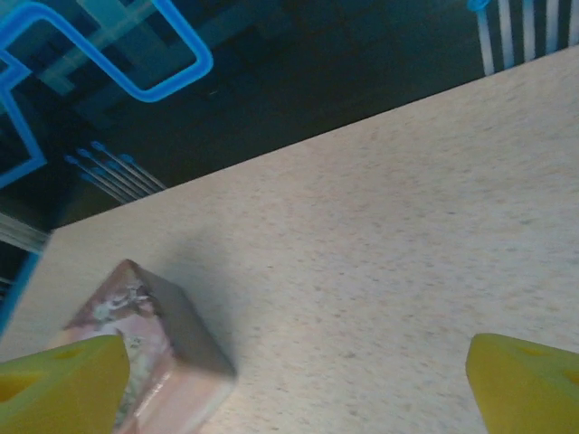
From this vantage point, how far off is the tin at (136, 348)?
(A) 8cm
(B) 32cm
(C) 67cm
(D) 16cm
(B)
How much further from the lens than pixel (503, 350) is pixel (558, 39)?
(A) 53cm
(B) 26cm
(B)
Next: pixel (346, 189) or pixel (189, 219), which is closer to the camera?
(A) pixel (189, 219)
(B) pixel (346, 189)
(B)
i need the depth for pixel (563, 403)
(A) 9cm
(B) 6cm
(C) 3cm
(D) 4cm
(B)
